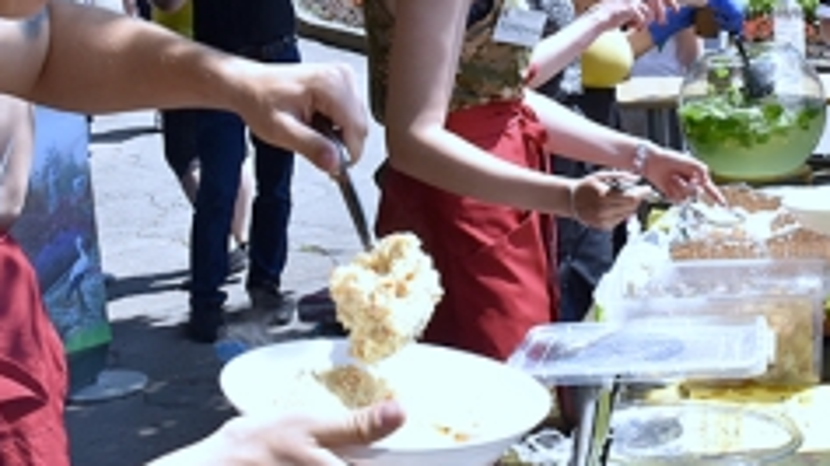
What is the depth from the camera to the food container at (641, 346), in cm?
212.3
